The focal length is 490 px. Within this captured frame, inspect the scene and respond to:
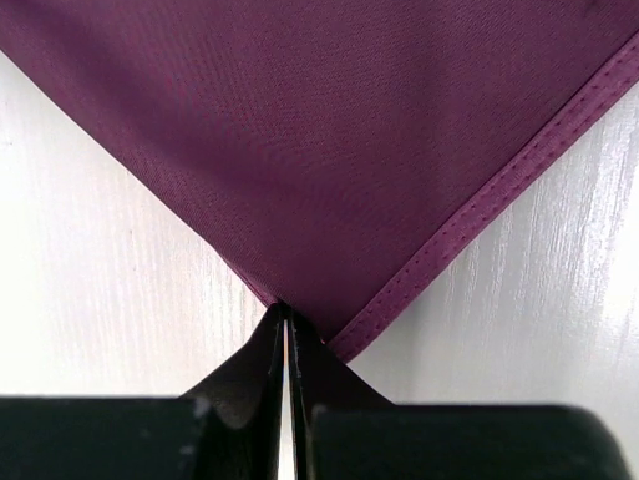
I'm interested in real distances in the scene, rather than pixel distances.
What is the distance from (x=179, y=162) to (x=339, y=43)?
57mm

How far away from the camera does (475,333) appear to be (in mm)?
135

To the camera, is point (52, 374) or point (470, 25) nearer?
point (470, 25)

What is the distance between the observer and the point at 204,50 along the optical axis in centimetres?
13.5

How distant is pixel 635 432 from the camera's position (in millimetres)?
128

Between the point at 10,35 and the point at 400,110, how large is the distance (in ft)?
0.410

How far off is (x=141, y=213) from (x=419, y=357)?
9.8 centimetres

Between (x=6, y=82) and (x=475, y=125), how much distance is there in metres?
0.153

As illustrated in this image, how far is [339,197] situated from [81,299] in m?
0.105

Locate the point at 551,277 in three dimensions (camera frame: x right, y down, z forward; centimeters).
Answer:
(5.9, 1.0, 12.6)

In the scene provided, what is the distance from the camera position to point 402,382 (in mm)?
144

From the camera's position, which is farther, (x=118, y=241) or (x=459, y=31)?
(x=118, y=241)

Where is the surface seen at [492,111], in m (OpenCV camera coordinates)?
(0.042, -0.031, 0.121)

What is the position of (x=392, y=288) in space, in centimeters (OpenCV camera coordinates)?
(2.0, 1.3, 13.5)

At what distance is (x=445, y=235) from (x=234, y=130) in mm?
65

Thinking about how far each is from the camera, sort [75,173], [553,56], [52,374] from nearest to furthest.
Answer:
[553,56] < [75,173] < [52,374]

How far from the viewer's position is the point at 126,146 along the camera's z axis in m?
0.148

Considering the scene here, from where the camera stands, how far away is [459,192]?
12.7 cm

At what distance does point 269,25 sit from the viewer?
0.427 feet

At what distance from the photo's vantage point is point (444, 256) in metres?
0.129

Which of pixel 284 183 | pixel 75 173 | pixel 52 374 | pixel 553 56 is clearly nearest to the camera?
pixel 553 56

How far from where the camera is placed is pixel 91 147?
158 mm
